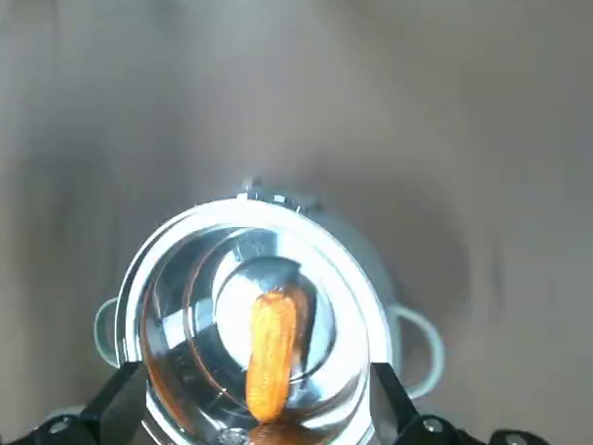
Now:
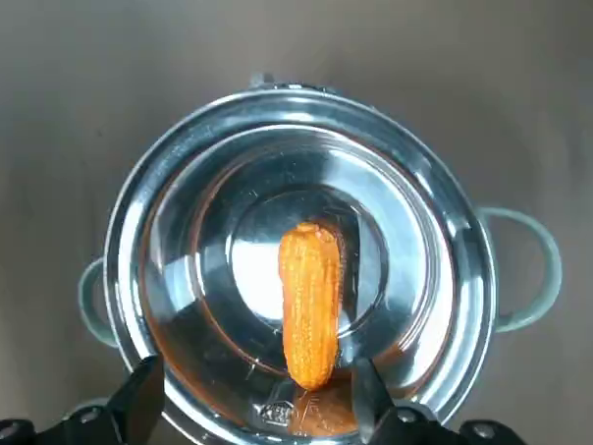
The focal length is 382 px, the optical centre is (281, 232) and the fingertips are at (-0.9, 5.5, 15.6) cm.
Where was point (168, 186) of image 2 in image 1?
[170, 255]
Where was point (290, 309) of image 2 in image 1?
[253, 357]
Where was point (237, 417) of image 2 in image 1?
[197, 434]
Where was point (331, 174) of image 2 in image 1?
[300, 255]
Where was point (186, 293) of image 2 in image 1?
[177, 328]
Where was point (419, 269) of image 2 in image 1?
[358, 341]
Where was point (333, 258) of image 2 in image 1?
[290, 322]
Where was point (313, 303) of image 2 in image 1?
[271, 355]
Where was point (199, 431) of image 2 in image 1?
[167, 440]
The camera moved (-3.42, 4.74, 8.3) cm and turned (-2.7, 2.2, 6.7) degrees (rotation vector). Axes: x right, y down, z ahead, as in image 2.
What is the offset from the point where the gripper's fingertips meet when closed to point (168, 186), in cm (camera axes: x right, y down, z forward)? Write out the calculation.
Match in image 1: (170, 255)
Lens distortion: small
With the camera's turn undone = (170, 255) rotated by (2.7, -2.2, -6.7) degrees = (157, 251)
Disparity in y = 251 − 186 = 65 px
Pixels from centre = 251 − 232 = 19 px
Depth = (focal length × move down − pixels from centre × move ahead) ÷ disparity = (382 × 4.74 − 19 × 8.3) ÷ 65 = (1810.68 − 157.7) ÷ 65 = 1652.98 ÷ 65 = 25.4 cm
Right of the camera = (x − centre x) × depth ÷ focal length = (168 − 281) × 25.4 ÷ 382 = -7.5 cm
Down from the camera = (y − centre y) × depth ÷ focal length = (186 − 232) × 25.4 ÷ 382 = -3.1 cm
Offset = (right, down, depth) − fingertips = (-7.5, -3.1, 25.4) − (-0.9, 5.5, 15.6) = (-6.6, -8.6, 9.8) cm
Would the fingertips close on that exact spot? no
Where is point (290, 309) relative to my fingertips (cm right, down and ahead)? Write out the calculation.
Match in image 1: (253, 357)
Lens distortion: small
With the camera's turn undone = (253, 357) rotated by (2.7, -2.2, -6.7) degrees = (252, 341)
Disparity in x = 252 − 290 = -38 px
Pixels from centre = 252 − 281 = -29 px
Depth = (focal length × move right − pixels from centre × move ahead) ÷ disparity = (382 × (-3.42) − (-29) × 8.3) ÷ (-38) = (-1306.44 − (-240.7)) ÷ (-38) = -1065.74 ÷ (-38) = 28.0 cm
Right of the camera = (x − centre x) × depth ÷ focal length = (290 − 281) × 28.0 ÷ 382 = 0.7 cm
Down from the camera = (y − centre y) × depth ÷ focal length = (309 − 232) × 28.0 ÷ 382 = 5.6 cm
Offset = (right, down, depth) − fingertips = (0.7, 5.6, 28.0) − (-0.9, 5.5, 15.6) = (1.6, 0.1, 12.4) cm
Would the fingertips close on that exact spot? no
